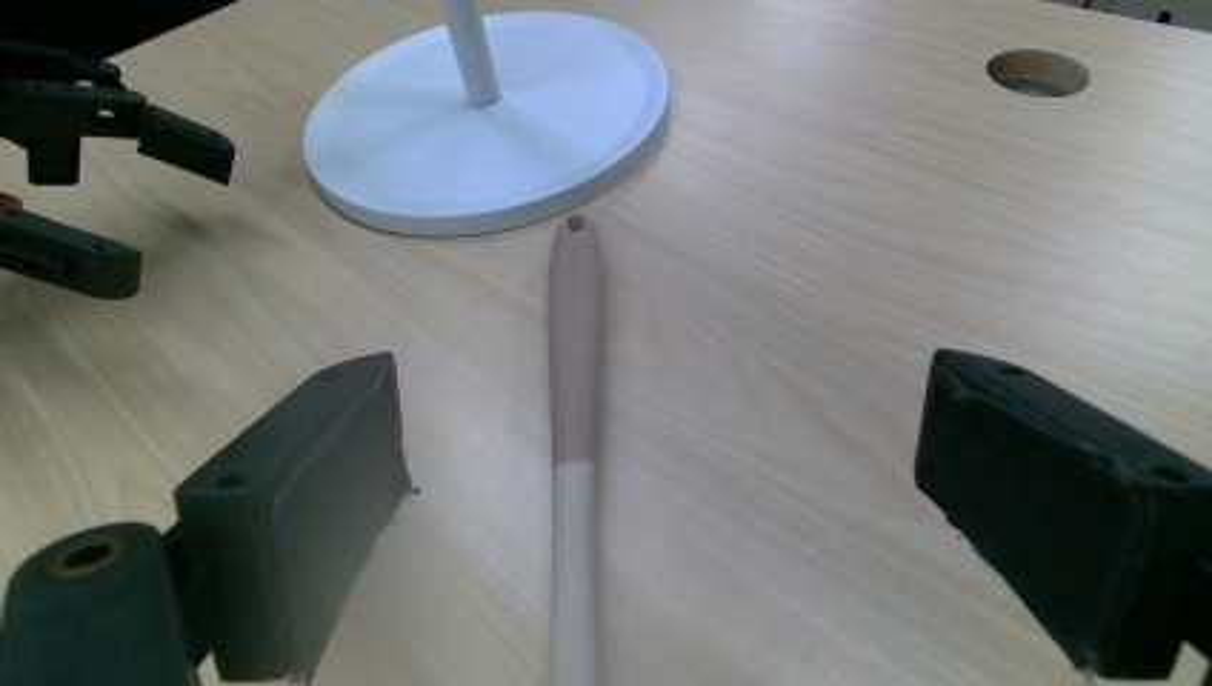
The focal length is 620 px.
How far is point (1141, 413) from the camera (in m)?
0.209
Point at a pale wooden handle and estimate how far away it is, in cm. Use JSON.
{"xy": [573, 278], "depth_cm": 26.3}
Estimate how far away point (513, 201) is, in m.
0.292
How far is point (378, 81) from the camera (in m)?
0.379
